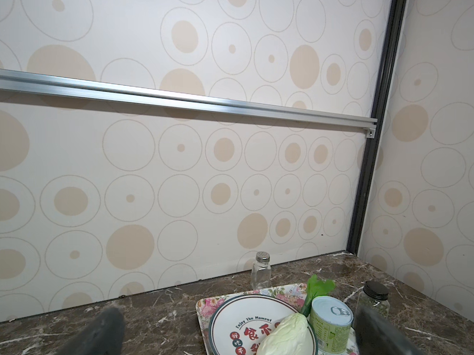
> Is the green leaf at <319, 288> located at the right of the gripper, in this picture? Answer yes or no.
yes
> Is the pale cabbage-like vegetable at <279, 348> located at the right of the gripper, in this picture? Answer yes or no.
yes
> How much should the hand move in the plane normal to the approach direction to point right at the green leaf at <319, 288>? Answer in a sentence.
Aligning the claw with the green leaf at <319, 288> in gripper coordinates takes 16.6 centimetres to the right and 30.4 centimetres down.
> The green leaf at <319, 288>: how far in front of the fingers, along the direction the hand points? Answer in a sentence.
The along-axis distance from the fingertips to the green leaf at <319, 288> works out to 28.0 centimetres.
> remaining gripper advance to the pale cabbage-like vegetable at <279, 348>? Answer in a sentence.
The remaining forward travel before the fingers are even with the pale cabbage-like vegetable at <279, 348> is 16.8 centimetres.
